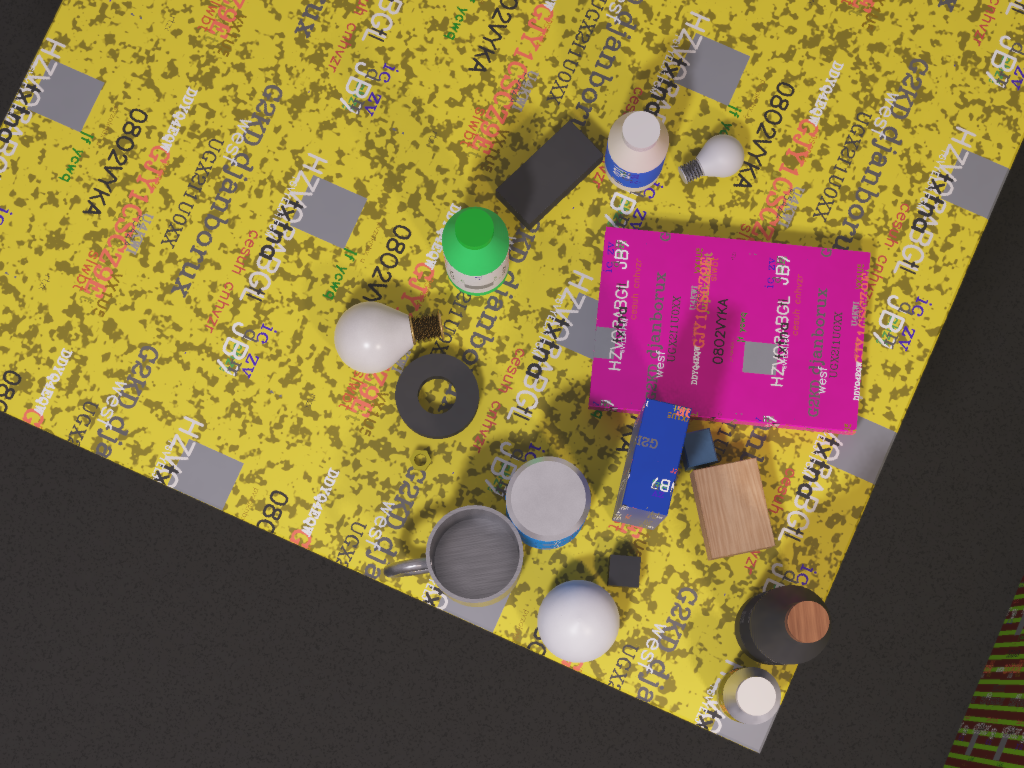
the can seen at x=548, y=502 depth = 1.70 meters
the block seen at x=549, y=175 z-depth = 1.83 meters
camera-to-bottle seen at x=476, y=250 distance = 1.71 meters
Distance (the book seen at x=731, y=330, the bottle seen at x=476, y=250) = 0.24 meters
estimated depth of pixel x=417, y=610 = 2.71 meters
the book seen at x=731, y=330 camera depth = 1.82 meters
